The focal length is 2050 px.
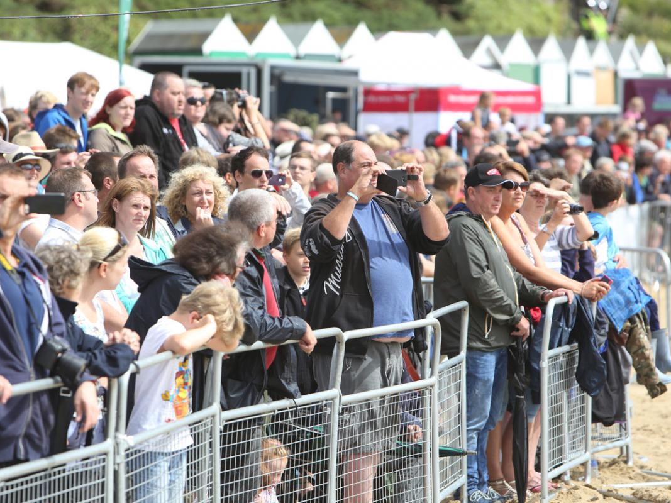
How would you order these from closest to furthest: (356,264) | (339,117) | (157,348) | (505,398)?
(157,348)
(356,264)
(505,398)
(339,117)

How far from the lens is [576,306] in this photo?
12429 mm

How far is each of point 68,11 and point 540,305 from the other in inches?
1747

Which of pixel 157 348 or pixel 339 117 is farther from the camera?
pixel 339 117

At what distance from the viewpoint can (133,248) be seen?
1001 cm

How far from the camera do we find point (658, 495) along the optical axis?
12892 mm

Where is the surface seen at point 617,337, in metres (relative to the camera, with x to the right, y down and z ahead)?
(1.80, 0.55, 13.06)

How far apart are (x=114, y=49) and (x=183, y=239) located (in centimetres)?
4688

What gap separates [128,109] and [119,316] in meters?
5.92

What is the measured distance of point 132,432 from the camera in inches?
303

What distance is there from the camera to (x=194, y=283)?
27.2ft

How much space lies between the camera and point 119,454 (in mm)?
7133

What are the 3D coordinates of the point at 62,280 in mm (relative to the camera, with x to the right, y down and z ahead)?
(-995, 104, 7457)

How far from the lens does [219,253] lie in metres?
8.37

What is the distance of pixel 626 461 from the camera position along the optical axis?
1437cm

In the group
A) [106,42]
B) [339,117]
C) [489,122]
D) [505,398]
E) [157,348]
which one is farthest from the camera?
[106,42]

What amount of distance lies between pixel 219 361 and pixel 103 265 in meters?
0.59

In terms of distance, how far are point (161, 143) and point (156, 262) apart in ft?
16.5

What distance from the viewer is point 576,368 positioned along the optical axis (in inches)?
499

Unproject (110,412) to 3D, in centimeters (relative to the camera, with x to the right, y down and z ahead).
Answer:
(-78, 55, 707)

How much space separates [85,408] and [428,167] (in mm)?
11512

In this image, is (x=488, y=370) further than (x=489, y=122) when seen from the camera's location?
No

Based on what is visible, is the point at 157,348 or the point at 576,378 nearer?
the point at 157,348
